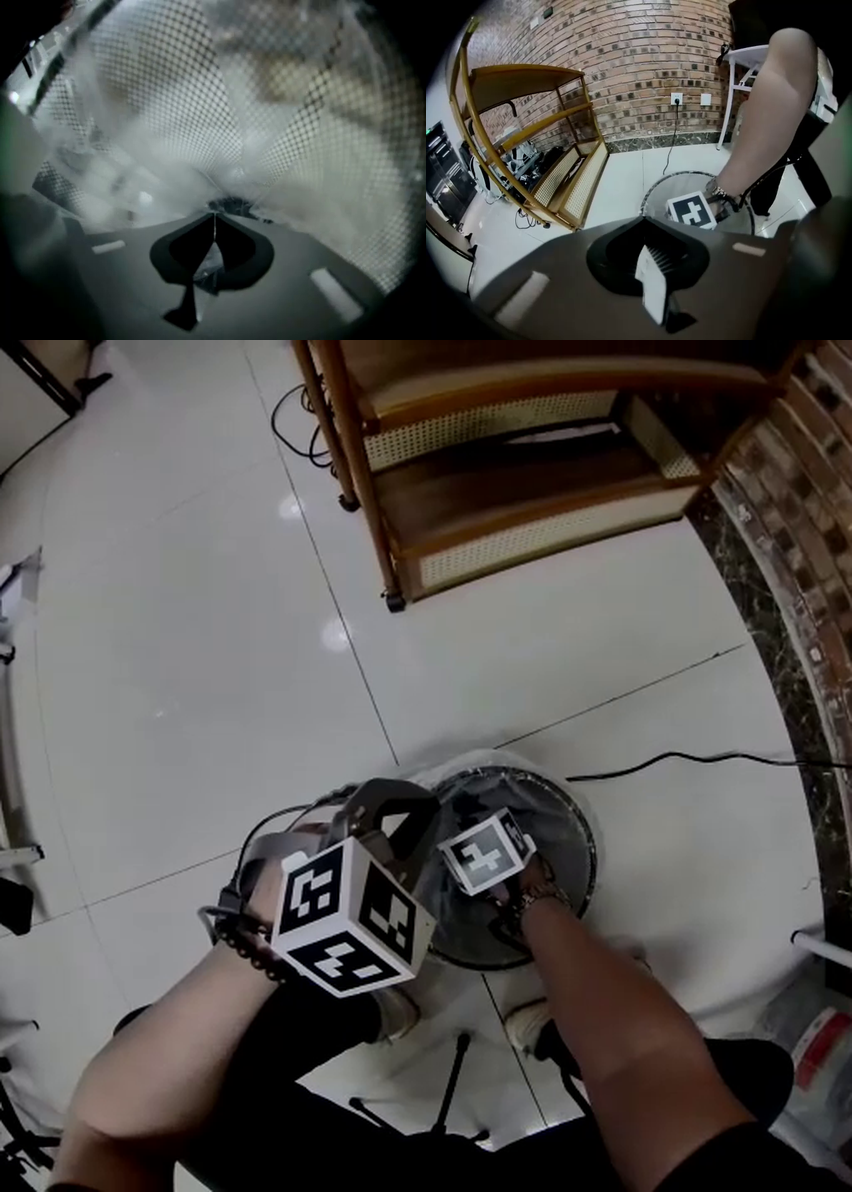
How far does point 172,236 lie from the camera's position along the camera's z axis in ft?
0.200
